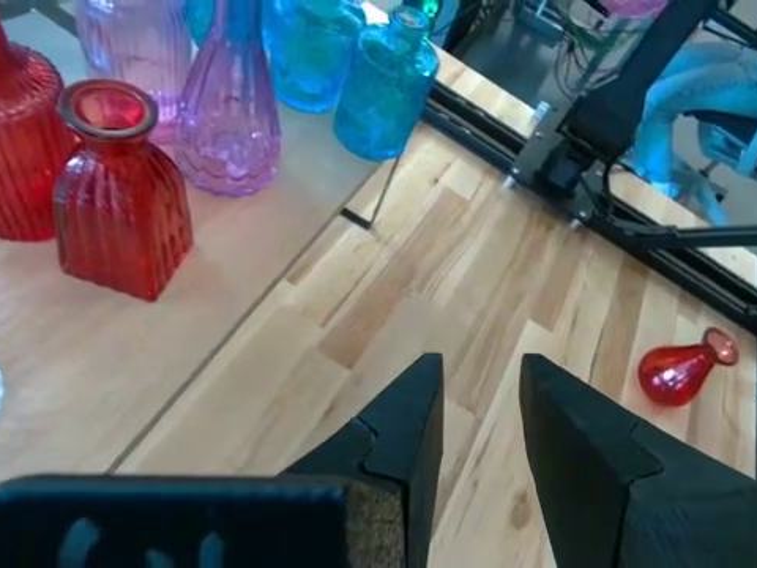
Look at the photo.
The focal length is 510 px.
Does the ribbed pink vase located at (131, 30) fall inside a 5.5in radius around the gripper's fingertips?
no

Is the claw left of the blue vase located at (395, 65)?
no

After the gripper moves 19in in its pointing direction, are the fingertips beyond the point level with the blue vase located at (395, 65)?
yes

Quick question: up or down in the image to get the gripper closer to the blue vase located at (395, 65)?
up

